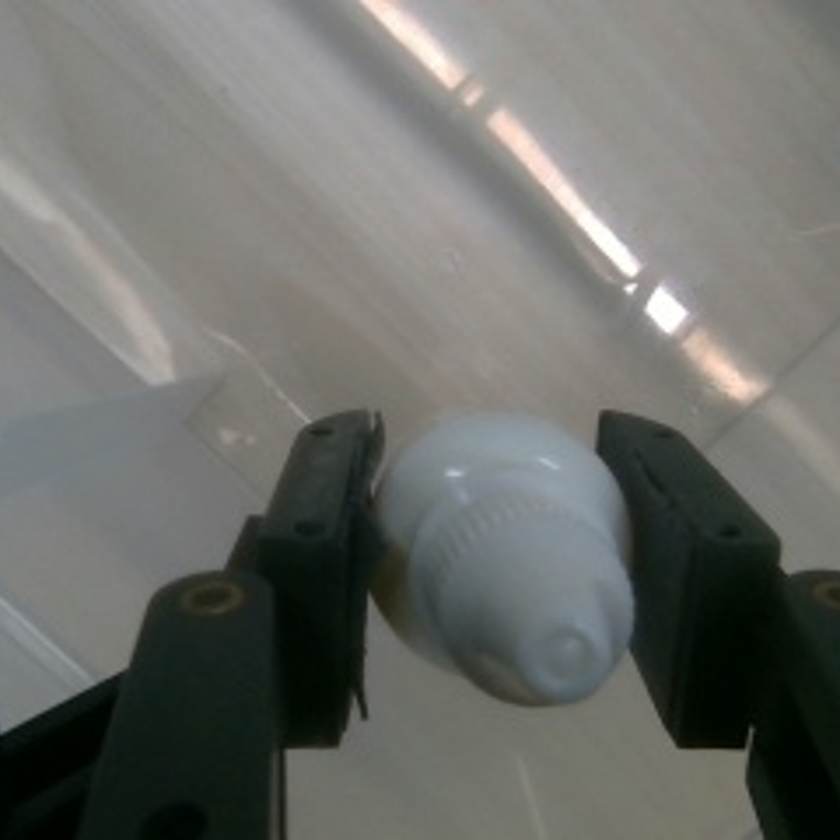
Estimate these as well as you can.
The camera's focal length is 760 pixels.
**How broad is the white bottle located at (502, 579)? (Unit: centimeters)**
It's about 2.6 centimeters across.

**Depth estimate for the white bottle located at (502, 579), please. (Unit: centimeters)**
It's about 7.1 centimeters away.

